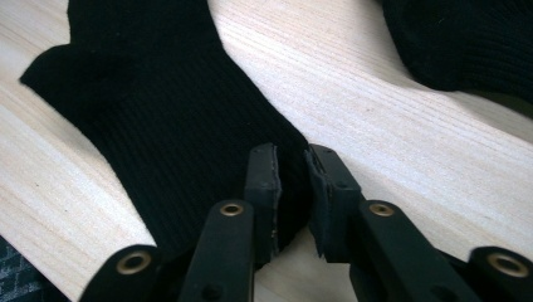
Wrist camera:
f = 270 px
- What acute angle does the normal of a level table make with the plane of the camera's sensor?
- roughly 71 degrees
